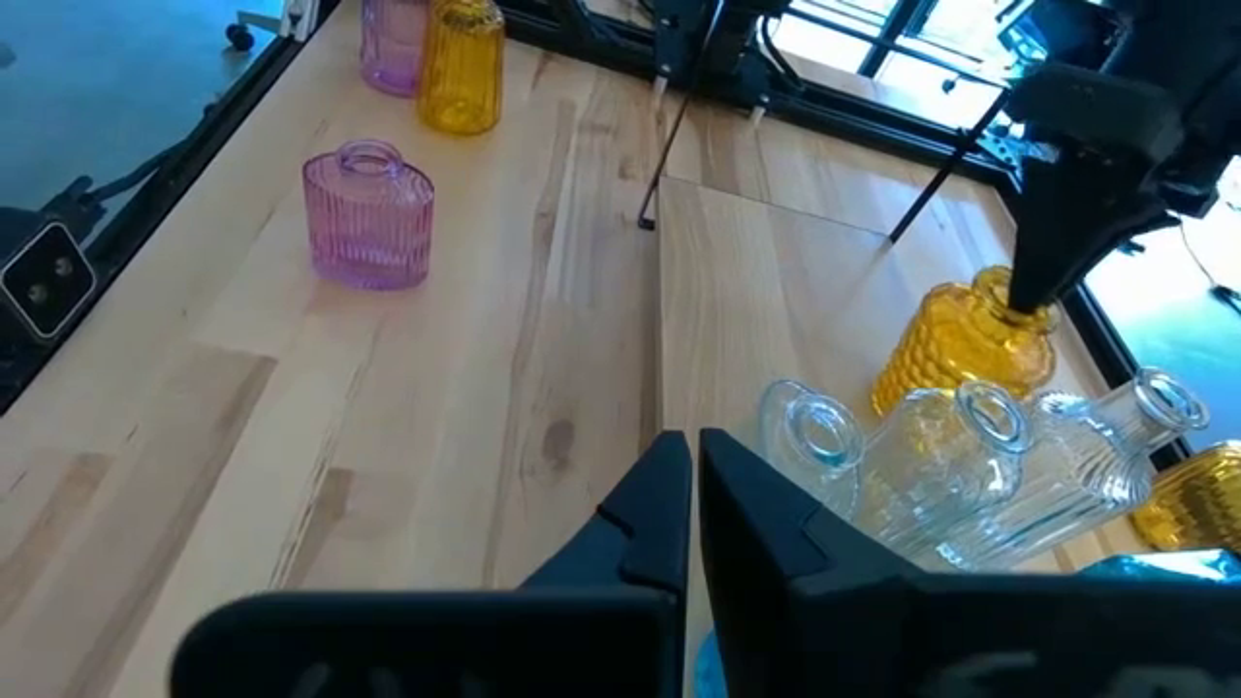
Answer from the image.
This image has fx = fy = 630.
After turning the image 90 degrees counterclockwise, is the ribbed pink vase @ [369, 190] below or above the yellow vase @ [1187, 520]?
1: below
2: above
1: below
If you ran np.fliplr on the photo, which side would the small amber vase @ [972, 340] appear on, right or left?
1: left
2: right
1: left
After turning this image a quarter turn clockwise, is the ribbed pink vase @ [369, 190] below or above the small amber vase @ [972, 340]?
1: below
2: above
2: above
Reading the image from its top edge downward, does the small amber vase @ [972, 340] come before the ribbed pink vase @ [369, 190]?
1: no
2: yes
1: no
